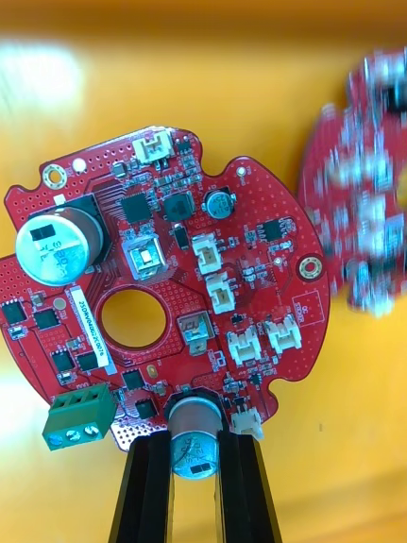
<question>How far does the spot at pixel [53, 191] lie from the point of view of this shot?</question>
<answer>9.7 centimetres.</answer>
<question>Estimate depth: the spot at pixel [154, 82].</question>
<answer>11.0 centimetres.</answer>
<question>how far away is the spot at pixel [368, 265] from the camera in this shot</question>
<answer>13.9 centimetres.</answer>
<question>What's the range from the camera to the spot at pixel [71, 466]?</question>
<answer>15.5 centimetres.</answer>
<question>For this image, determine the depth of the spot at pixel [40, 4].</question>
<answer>9.6 centimetres.</answer>
